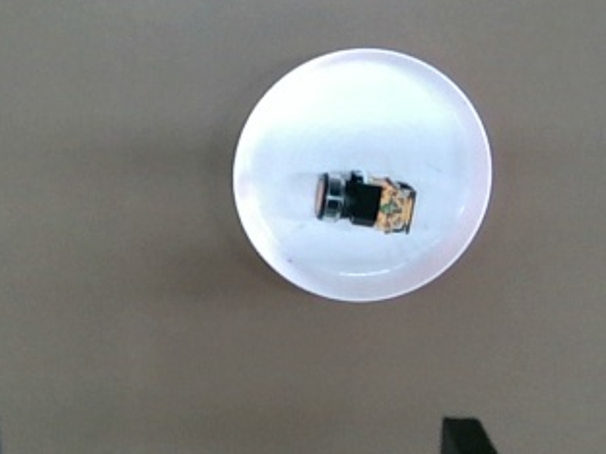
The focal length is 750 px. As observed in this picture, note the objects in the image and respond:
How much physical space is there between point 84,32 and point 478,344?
378mm

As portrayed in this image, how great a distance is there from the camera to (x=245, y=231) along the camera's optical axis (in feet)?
1.772

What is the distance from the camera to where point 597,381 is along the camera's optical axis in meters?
0.610

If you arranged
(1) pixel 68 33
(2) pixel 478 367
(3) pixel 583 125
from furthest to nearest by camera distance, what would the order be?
(2) pixel 478 367, (3) pixel 583 125, (1) pixel 68 33

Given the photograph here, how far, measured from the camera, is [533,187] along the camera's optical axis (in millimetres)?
565

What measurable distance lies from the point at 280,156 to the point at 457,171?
13.0cm

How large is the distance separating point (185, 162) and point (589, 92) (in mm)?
299

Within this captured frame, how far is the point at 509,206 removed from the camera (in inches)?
22.37

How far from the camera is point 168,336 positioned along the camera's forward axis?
0.584 m

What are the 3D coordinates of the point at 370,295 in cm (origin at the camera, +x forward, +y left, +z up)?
(56.6, -4.9, -5.0)

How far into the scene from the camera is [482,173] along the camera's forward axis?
1.784 feet

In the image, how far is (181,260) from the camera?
0.568 metres

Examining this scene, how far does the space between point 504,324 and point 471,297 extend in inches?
1.37

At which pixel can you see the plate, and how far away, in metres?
[426,101], 0.539 metres

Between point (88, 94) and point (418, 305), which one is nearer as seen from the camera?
point (88, 94)

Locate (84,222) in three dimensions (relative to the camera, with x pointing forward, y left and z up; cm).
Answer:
(55.6, 16.3, 0.4)

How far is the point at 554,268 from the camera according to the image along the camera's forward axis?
0.583 m

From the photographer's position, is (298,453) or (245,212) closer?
(245,212)
